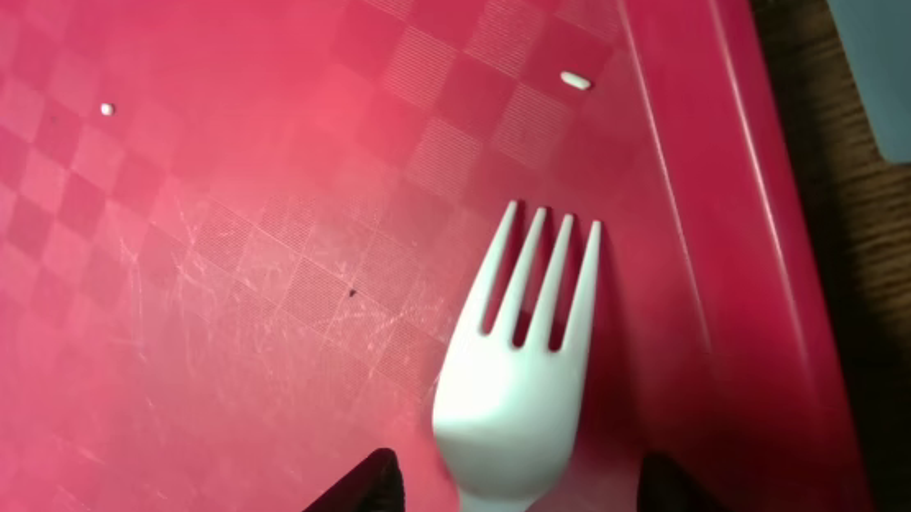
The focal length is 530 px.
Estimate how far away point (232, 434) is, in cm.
12.1
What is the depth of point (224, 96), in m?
0.113
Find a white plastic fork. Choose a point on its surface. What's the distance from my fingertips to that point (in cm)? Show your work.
Where the fingertips would meet: pixel (519, 474), depth ~ 9.5 cm
White plastic fork: pixel (517, 363), depth ~ 9.2 cm
Forward = object depth - fingertip depth = 9.2 - 9.5 = -0.3 cm
Right of the fingertips ~ 0.0 cm
Down from the fingertips ~ -2.0 cm
Distance = sqrt(forward**2 + right**2 + down**2) = sqrt((-0.3)**2 + 0.0**2 + (-2.0)**2) = 2.0 cm
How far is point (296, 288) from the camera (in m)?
0.113
